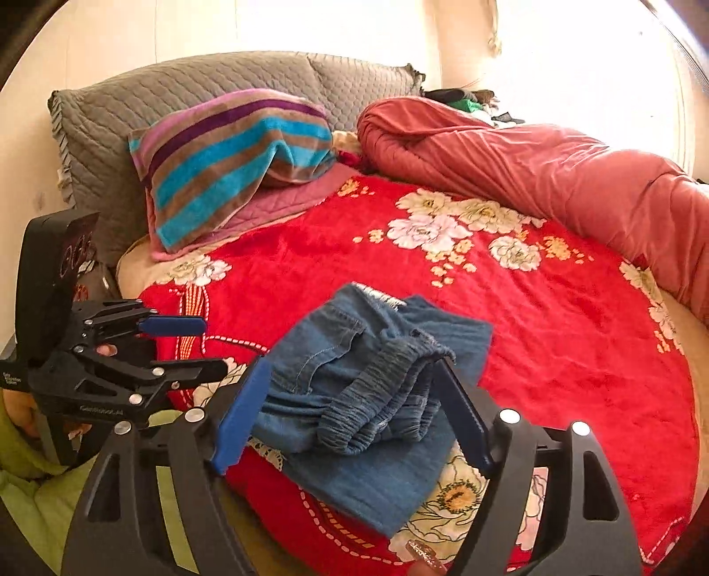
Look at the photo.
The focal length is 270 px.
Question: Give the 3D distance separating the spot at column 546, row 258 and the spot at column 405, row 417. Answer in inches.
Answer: Roughly 16.2 inches.

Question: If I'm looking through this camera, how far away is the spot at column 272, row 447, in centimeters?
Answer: Roughly 17.2 centimeters.

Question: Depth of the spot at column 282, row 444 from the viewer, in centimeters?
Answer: Roughly 16.9 centimeters.

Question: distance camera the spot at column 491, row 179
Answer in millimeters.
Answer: Roughly 569 millimeters.

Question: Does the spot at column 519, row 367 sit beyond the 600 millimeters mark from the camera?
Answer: No.

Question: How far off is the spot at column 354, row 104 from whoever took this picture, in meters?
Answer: Roughly 1.134 meters.

